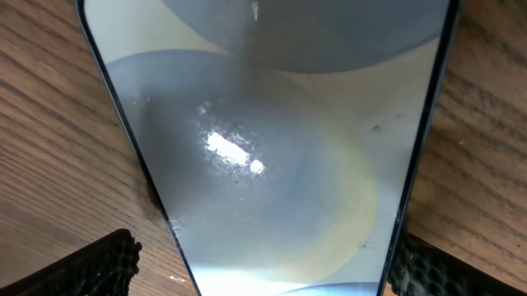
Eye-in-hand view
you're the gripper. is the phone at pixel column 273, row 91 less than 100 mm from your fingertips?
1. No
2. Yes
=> 2.
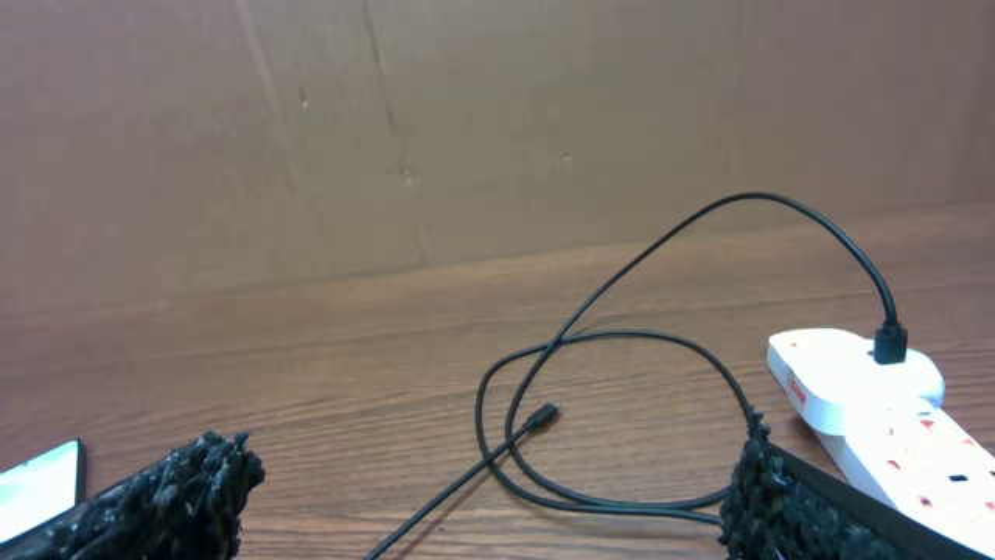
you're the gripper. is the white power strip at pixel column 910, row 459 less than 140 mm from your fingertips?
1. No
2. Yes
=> 1.
